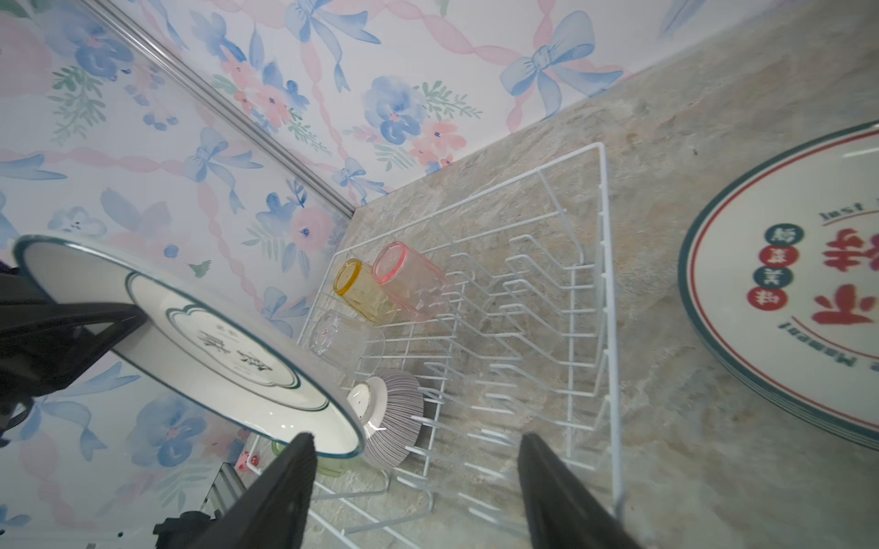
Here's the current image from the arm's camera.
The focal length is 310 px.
Input: how much further does the gripper need to advance to be level with the top plate @ (203, 347)
Tell me briefly.
Output: 3.7 in or so.
Input: Q: lateral offset of the top plate @ (203, 347) from the end effector's fingertips. Tell me briefly.
Output: 5.2 in to the left or so.
